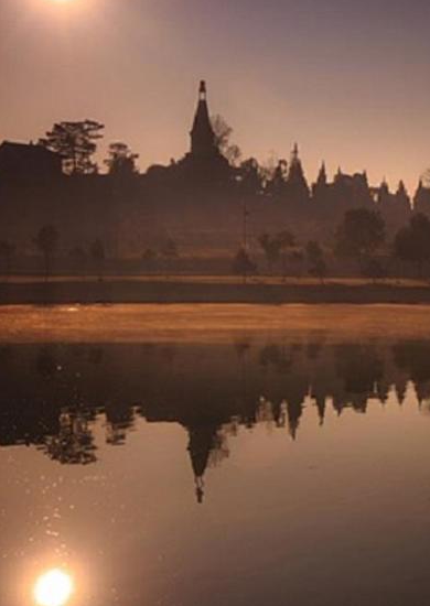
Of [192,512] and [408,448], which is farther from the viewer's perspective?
[408,448]

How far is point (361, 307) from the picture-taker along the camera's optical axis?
54844mm

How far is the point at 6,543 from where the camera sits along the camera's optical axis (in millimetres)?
12102

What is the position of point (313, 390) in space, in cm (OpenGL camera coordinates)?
(258, -229, -2352)

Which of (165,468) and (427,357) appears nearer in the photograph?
(165,468)

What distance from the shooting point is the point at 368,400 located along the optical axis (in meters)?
22.3

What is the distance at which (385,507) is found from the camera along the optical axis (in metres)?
13.7

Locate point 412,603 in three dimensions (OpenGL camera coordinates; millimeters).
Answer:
(2257, -3424, -10316)

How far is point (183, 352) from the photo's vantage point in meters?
30.7

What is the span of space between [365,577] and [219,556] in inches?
73.5

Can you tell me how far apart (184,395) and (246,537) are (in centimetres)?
1014

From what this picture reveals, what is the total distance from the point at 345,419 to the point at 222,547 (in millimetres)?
8458

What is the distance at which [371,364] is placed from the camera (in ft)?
92.7

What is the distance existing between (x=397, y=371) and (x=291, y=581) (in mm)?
16459

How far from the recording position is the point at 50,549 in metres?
11.9

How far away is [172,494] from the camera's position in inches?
566

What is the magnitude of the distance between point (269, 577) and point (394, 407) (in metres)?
11.2

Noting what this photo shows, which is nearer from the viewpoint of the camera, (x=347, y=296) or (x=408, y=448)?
(x=408, y=448)

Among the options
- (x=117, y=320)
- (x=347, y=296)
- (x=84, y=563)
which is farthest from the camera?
(x=347, y=296)

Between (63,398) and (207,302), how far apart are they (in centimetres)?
3765

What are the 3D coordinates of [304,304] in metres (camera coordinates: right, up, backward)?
(5.89, -0.11, -58.89)

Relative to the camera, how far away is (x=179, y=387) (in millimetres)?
23406

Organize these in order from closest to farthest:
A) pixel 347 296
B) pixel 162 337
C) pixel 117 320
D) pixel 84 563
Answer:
pixel 84 563 → pixel 162 337 → pixel 117 320 → pixel 347 296
